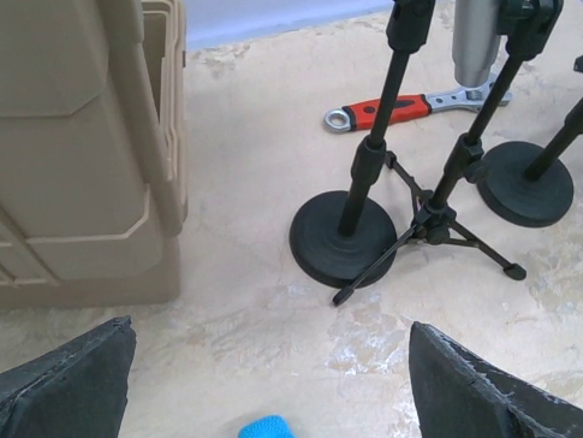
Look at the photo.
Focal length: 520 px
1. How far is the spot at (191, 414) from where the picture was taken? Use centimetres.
42.6 centimetres.
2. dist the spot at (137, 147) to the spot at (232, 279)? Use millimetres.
294 millimetres.
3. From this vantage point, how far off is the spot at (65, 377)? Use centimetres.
9.9 centimetres.
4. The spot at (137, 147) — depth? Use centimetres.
21.8 centimetres.
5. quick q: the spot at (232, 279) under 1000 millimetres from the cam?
Yes.
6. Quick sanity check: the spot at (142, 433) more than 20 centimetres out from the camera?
Yes.
